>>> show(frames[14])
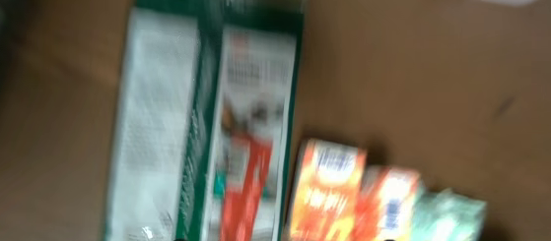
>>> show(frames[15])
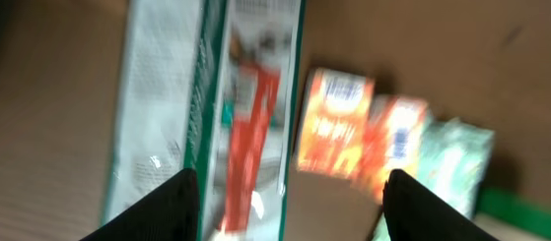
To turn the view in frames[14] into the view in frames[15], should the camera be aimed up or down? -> down
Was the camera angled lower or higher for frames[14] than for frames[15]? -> higher
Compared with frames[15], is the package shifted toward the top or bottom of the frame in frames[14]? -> bottom
